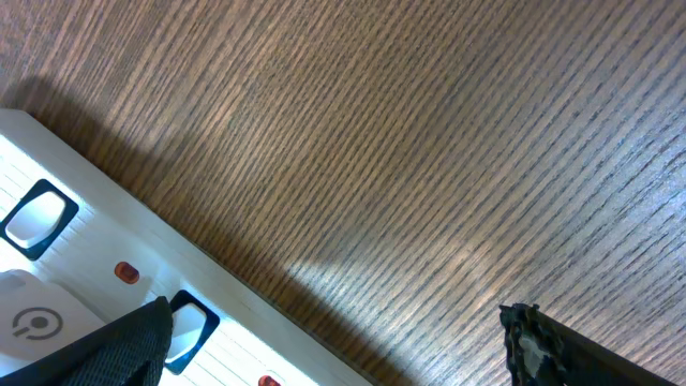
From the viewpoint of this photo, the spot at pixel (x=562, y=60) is 9.6 cm away.
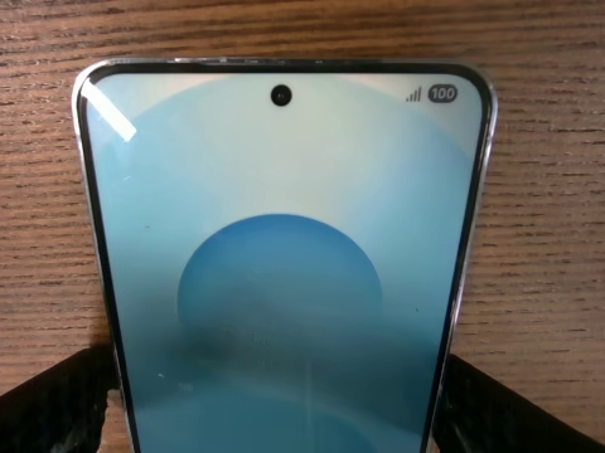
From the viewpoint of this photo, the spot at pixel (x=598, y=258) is 9.3 cm away.
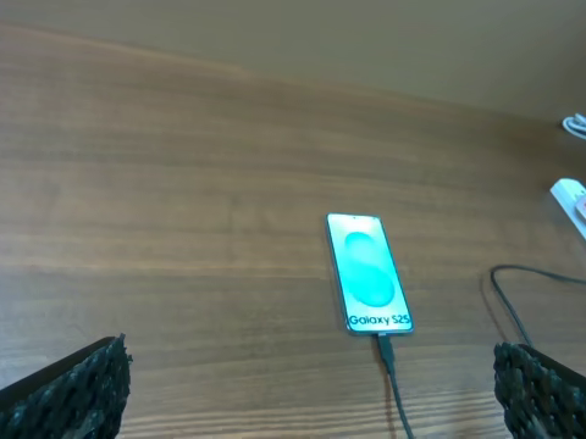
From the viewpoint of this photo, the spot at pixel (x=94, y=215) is 38.8 cm away.
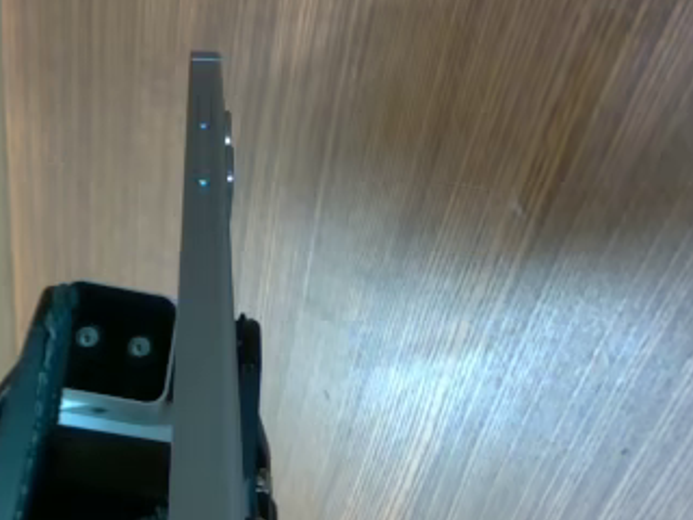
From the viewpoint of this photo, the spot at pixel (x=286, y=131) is 39.1 cm away.
